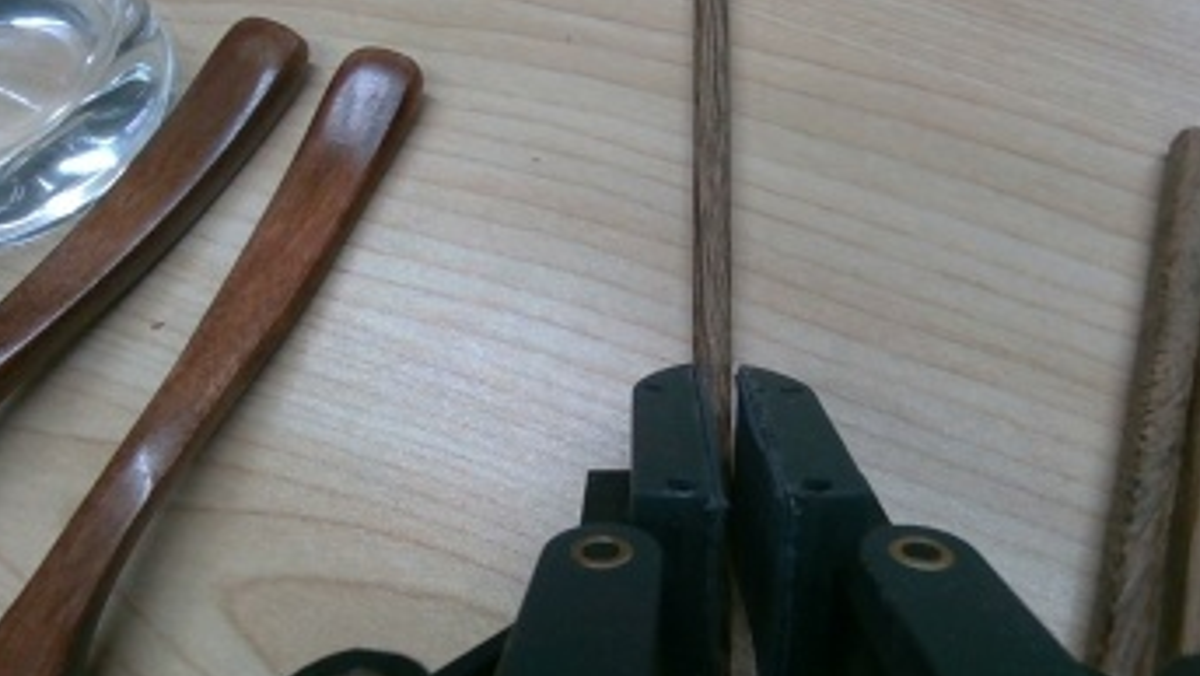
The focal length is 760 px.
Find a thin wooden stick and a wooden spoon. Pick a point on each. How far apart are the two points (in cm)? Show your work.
Thin wooden stick: pixel (1191, 173), depth ≈ 12.6 cm
Wooden spoon: pixel (250, 78), depth ≈ 13.6 cm
Gap in the image plane ≈ 16.4 cm
Depth gap = 13.6 - 12.6 = 1.0 cm
Total distance = sqrt(gap in the image plane^2 + depth gap^2) = sqrt(16.4^2 + 1.0^2) = 16.4 cm
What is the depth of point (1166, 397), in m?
0.11
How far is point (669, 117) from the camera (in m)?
0.14
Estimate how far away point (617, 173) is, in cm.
13.5
